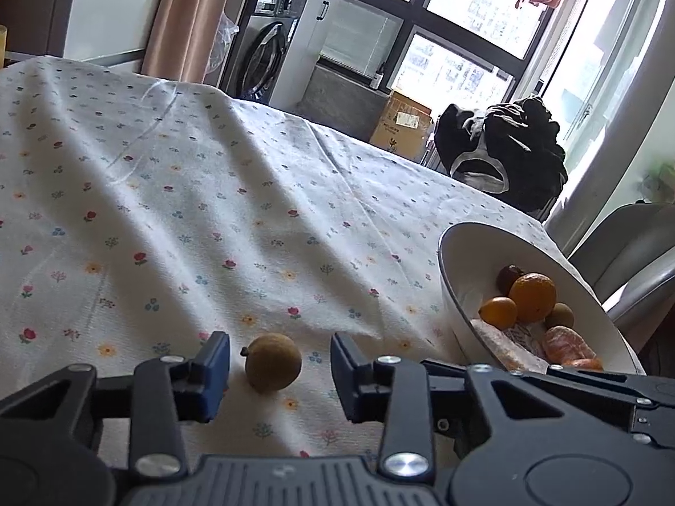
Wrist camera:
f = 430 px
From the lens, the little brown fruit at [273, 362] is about 18 centimeters away.
